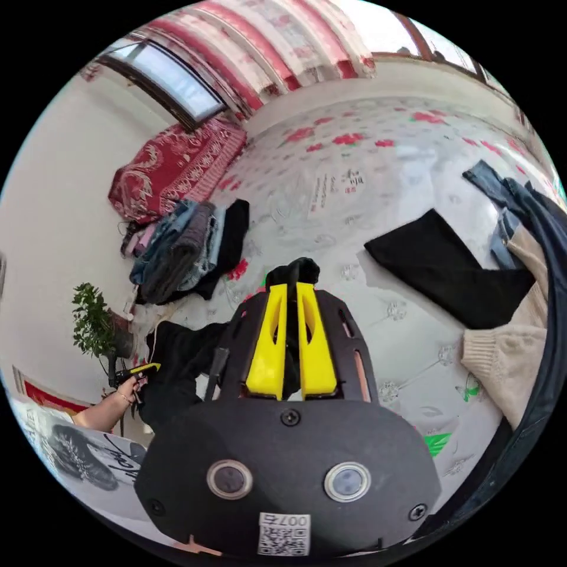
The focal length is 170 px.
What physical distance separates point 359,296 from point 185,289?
0.815 metres

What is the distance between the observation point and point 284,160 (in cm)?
101.6

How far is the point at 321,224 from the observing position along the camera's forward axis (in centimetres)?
62.3

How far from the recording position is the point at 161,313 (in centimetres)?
101.4

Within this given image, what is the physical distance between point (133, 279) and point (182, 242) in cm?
44.1

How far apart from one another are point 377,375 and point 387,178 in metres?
0.767

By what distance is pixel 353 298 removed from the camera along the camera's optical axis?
457 mm

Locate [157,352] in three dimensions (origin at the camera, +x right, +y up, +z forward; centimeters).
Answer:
(-69.0, -35.9, 74.1)

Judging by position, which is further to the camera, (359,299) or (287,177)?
(287,177)

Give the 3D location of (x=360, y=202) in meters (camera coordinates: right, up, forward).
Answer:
(0.320, 0.344, 0.570)

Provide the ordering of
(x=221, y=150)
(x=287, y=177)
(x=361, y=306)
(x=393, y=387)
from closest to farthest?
(x=393, y=387) < (x=361, y=306) < (x=287, y=177) < (x=221, y=150)

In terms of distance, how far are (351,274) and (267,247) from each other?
0.382m

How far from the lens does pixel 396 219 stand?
0.472m

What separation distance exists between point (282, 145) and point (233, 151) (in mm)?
808

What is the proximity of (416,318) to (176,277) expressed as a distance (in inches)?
37.80

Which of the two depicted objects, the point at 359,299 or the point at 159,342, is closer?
the point at 359,299

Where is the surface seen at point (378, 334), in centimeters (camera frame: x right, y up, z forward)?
(25.8, -12.1, 38.6)

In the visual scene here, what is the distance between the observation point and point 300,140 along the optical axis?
3.476 feet

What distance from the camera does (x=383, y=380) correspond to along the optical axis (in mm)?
334

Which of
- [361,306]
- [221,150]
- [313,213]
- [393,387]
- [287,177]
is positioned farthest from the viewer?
[221,150]

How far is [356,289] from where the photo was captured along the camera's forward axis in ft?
1.517

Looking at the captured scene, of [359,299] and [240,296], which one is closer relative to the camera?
[359,299]

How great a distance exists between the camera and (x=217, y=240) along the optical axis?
2.477ft
